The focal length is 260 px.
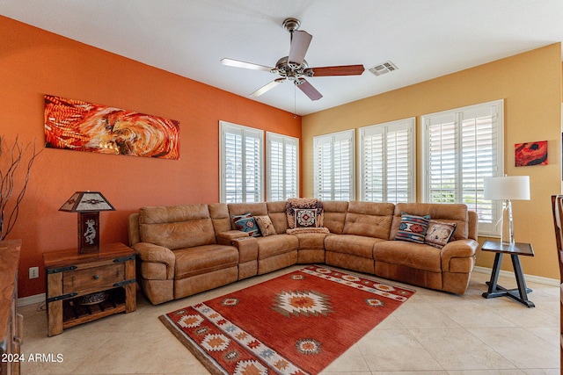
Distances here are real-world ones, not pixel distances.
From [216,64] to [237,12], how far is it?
116 centimetres

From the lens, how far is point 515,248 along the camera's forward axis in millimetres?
2861

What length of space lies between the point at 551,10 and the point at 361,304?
11.6 feet

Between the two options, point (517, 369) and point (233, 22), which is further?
point (233, 22)

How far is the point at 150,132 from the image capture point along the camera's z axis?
3609 mm

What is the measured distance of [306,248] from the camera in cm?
418

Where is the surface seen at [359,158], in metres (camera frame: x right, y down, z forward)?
(1.54, -0.57, 5.05)

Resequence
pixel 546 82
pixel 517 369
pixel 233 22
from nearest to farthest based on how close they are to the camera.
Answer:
pixel 517 369 → pixel 233 22 → pixel 546 82

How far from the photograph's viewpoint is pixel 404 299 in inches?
112

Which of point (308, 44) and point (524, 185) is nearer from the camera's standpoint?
point (308, 44)

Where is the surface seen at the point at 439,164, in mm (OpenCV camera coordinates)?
(2495, -361, 4039)

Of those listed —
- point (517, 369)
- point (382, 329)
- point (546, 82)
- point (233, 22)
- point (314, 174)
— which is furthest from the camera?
point (314, 174)

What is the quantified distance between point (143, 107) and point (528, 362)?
4685 millimetres

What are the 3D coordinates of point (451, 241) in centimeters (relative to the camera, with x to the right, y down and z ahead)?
(218, 70, 327)

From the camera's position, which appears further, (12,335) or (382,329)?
(382,329)

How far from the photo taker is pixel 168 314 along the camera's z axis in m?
2.53

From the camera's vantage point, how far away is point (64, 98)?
2.91 m

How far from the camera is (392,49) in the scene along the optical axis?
3.24m

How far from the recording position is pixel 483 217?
3.67m

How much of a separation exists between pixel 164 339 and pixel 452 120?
15.2ft

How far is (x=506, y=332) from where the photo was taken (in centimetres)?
219

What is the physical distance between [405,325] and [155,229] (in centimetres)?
294

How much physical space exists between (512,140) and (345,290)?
9.96ft
